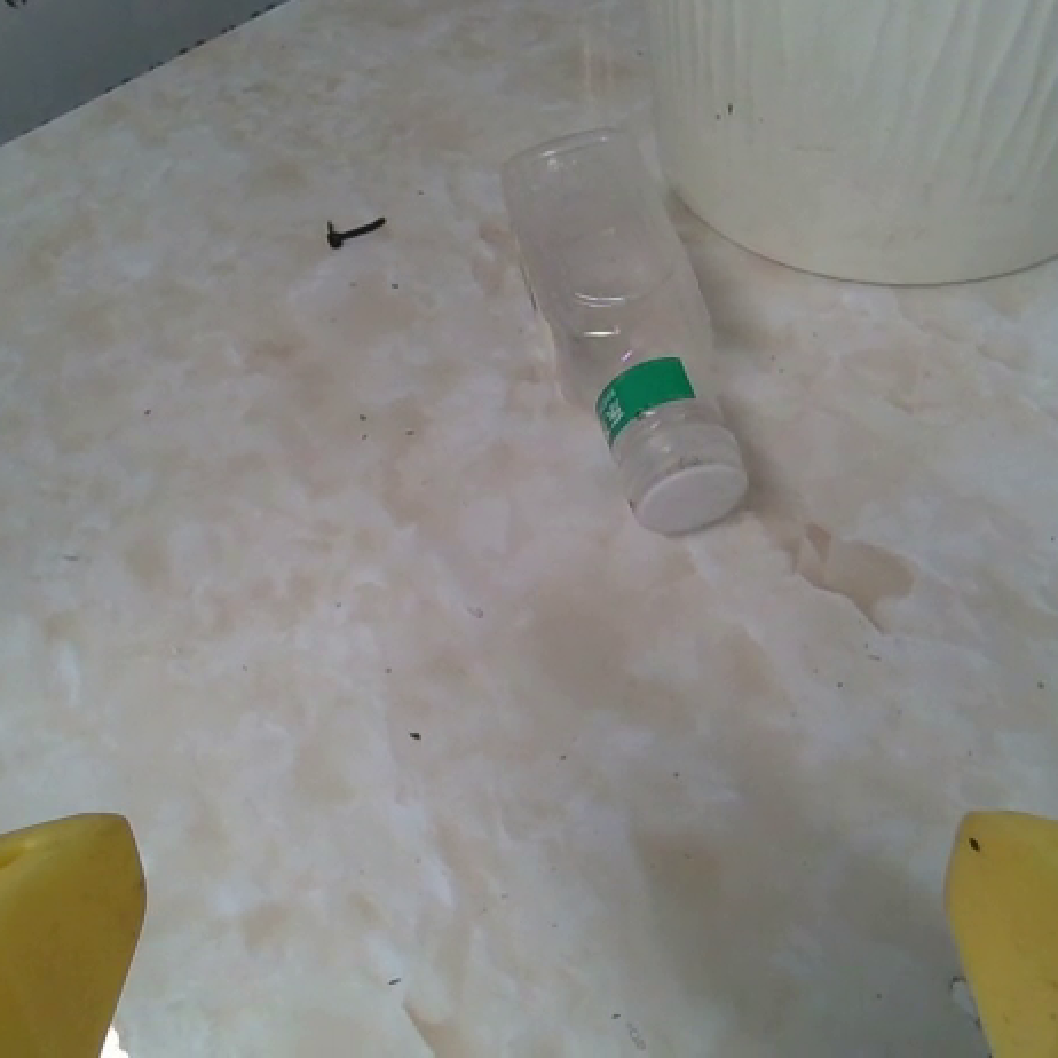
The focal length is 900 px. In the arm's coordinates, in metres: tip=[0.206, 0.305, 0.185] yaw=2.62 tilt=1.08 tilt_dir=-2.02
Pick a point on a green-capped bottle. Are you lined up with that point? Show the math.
Green-capped bottle: at (626, 335)
Going straight down, the gripper lands at: (626, 1041)
Gap right in the image ≈ 0.015 m
Gap up in the image ≈ 0.206 m
Image right, in the arm's axes = (cos(yaw), sin(yaw)) = (cos(2.62), sin(2.62)) = (-0.867, 0.498)
Image up, in the arm's axes = (-sin(yaw), cos(yaw)) = (-0.498, -0.867)
Move = gap right · image right + gap up · image up = 0.015 · (-0.867, 0.498) + 0.206 · (-0.498, -0.867) = (-0.116, -0.171) m
Target = tip + move = (0.206, 0.305) + (-0.116, -0.171) = (0.090, 0.134) m
Distance to move = √((-0.116)² + (-0.171)²) = 0.207 m
Lined up (within 0.02 m)? 0.207 ≥ 0.02, so no
